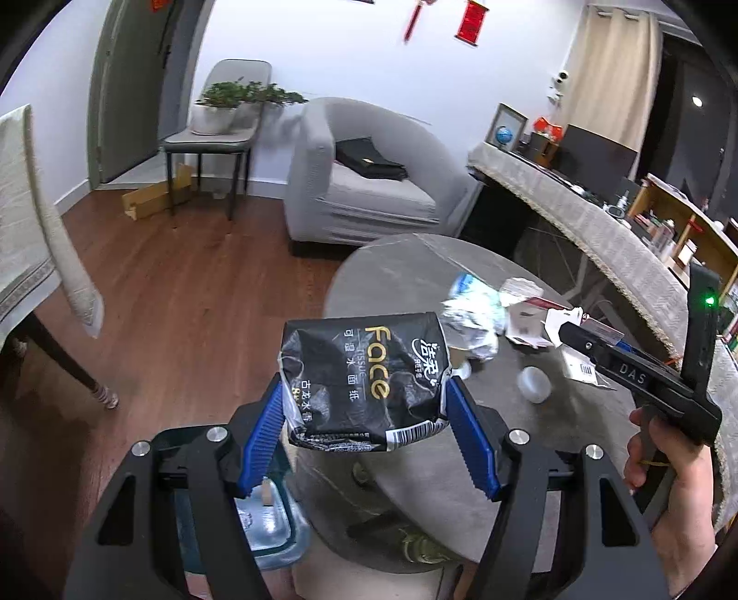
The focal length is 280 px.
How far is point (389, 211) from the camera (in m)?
1.083
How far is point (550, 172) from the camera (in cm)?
119.6
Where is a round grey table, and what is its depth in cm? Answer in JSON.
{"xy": [397, 272], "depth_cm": 32.9}
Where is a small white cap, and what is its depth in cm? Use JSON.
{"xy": [534, 384], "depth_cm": 23.7}
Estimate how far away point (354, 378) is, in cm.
11.1
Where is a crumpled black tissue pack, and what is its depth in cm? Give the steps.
Location: (361, 373)
Edge pixels: (361, 316), (369, 451)
Size in the image = sqrt((369 - 361)**2 + (451 - 316)**2) = 135 px
Actual size ~ 5.7 cm
Distance from the camera = focal length * actual size / size in the image = 280 * 5.7 / 135 = 11.8 cm
